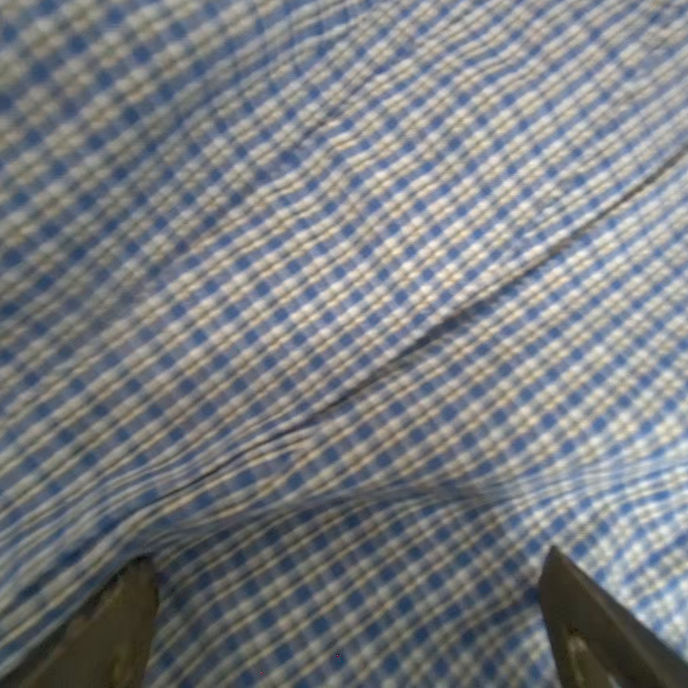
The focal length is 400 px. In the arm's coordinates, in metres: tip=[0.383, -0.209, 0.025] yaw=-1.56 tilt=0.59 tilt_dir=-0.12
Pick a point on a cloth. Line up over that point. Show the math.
Cloth: at (322, 288)
Where the gripper would land: (345, 557)
Gap right in the image ~ -0.006 m
Gap up in the image ~ 0.064 m
Image right, in the arm's axes = (cos(yaw), sin(yaw)) = (cos(-1.56), sin(-1.56)) = (0.011, -1.000)
Image up, in the arm's axes = (-sin(yaw), cos(yaw)) = (1.000, 0.011)
Move = gap right * image right + gap up * image up = -0.006 * (0.011, -1.000) + 0.064 * (1.000, 0.011) = (0.064, 0.007) m
Goal = tip + move = (0.383, -0.209) + (0.064, 0.007) = (0.447, -0.202) m
Distance to move = sqrt(0.064**2 + 0.007**2) = 0.064 m
Lined up to begin with (within 0.02 m)? 0.064 >= 0.02, so no
